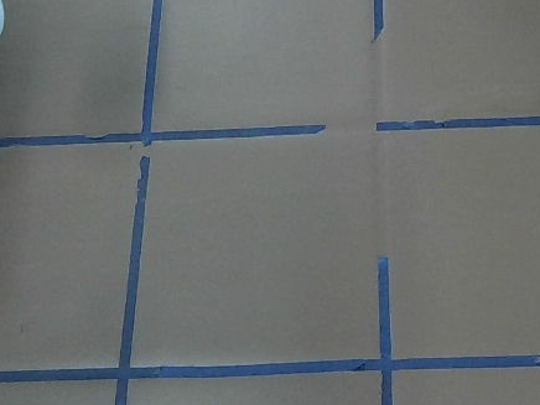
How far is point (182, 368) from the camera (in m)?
0.795
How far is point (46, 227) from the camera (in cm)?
86.3
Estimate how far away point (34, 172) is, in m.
0.885
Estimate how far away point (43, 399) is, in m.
0.789
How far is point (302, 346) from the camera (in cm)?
79.7
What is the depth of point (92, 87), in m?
0.921
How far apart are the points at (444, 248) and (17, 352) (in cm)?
41.0
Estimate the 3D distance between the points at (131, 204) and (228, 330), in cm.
16.5
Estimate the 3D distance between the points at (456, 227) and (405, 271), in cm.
6.6
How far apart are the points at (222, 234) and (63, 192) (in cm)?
17.2
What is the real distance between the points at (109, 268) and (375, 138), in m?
0.290
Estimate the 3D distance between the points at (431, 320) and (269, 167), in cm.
22.2
